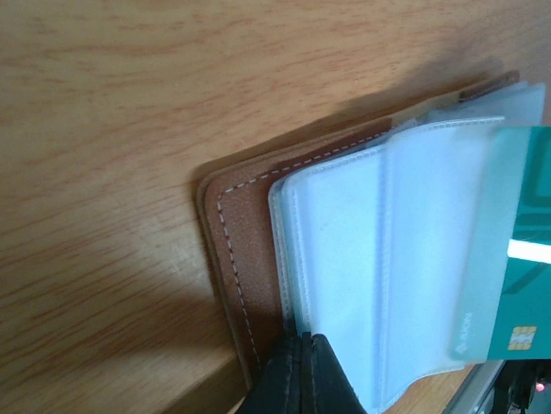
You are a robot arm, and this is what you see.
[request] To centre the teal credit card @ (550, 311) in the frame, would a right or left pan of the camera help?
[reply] right
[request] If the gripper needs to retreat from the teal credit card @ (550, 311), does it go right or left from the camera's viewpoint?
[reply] left
